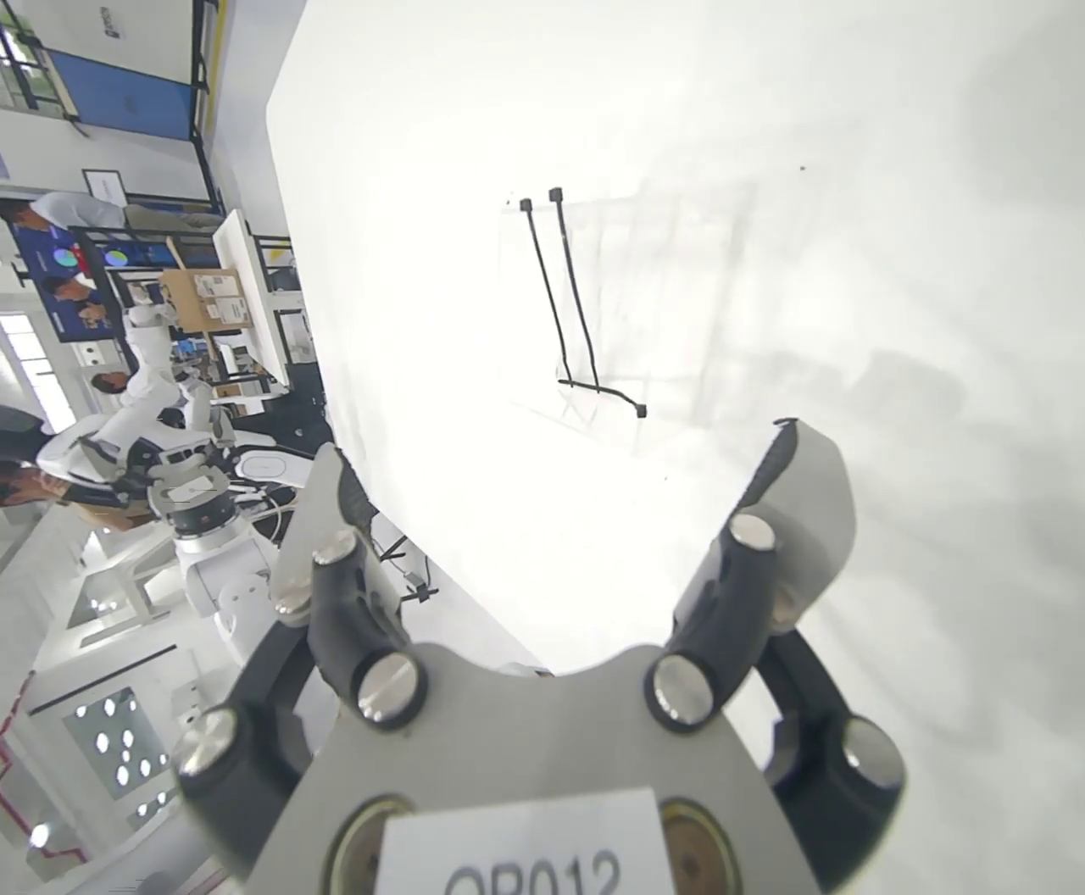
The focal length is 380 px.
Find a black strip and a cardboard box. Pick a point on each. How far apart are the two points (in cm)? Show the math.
Black strip: pixel (159, 653), depth ≈ 393.9 cm
Cardboard box: pixel (208, 299), depth ≈ 144.8 cm
Offset in the image plane ≈ 403.2 cm
Depth offset = 393.9 − 144.8 = 249.1 cm
Total distance = √(offset in the image plane² + depth offset²) = √(403.2² + 249.1²) = 473.9 cm
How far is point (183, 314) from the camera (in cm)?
140.5
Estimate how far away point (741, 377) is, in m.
0.155
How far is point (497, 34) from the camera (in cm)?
19.8
